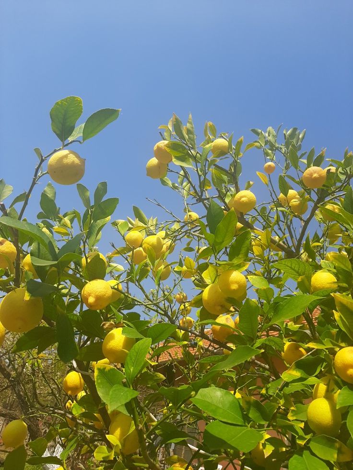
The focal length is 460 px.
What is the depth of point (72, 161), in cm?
103.8
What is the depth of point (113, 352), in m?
0.946
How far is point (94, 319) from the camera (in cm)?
106.3
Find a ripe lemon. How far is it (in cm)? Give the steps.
Position in the image: (324, 417)
Edges: (313, 400), (335, 435)
Span in the image = √((335 − 313)² + (435 − 400)²) = 41 px
Real span ≈ 7.7 cm
Depth = focal length × real span / span in the image = 460 × 7.7 / 41 = 86.4 cm
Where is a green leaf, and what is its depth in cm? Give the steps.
Position in the image: (230, 437)
Edges: (204, 434), (261, 440)
Span in the image = √((261 − 204)² + (440 − 434)²) = 57 px
Real span ≈ 9.5 cm
Depth = focal length × real span / span in the image = 460 × 9.5 / 57 = 76.7 cm
